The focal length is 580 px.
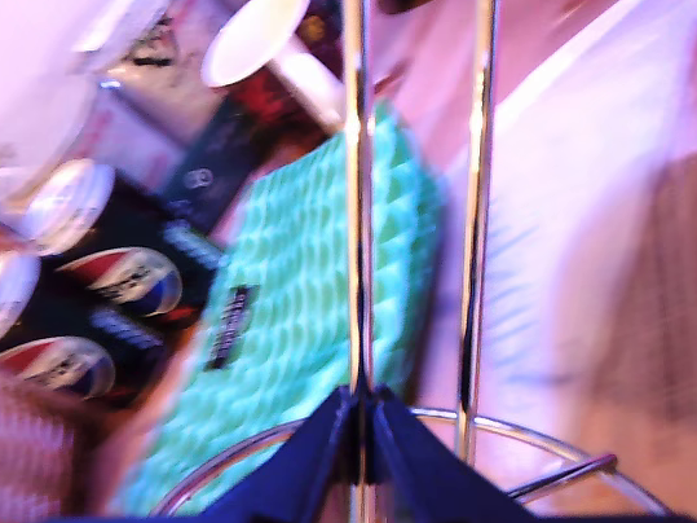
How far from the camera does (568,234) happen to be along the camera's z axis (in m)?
0.26

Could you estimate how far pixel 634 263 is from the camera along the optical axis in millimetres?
233

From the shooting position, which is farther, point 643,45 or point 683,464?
point 643,45

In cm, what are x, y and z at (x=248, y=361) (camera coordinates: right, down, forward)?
(-5.5, 5.5, 31.9)

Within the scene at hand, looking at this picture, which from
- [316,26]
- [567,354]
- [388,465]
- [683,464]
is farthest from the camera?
[316,26]

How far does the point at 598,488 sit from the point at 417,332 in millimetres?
89

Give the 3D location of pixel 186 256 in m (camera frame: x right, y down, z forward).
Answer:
(-0.098, -0.003, 0.355)

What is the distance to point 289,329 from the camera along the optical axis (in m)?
0.30

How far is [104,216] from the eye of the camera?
0.32 m

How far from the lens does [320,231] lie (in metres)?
0.29

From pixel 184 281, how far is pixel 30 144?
0.501 feet

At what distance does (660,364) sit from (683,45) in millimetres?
152

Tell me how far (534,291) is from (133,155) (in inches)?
10.80

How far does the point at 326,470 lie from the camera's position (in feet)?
0.30

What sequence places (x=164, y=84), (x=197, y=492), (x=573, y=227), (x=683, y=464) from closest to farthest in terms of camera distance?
(x=683, y=464) < (x=573, y=227) < (x=197, y=492) < (x=164, y=84)

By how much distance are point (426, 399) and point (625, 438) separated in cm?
8.2

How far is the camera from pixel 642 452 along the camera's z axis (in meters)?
0.20

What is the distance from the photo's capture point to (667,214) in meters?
0.23

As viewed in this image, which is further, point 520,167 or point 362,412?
point 520,167

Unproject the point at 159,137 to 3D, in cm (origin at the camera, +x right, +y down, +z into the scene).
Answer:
(-13.2, -8.6, 41.1)

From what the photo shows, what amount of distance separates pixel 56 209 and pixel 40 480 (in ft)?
0.51

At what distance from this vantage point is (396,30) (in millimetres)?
428

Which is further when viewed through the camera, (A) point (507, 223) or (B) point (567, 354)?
(A) point (507, 223)
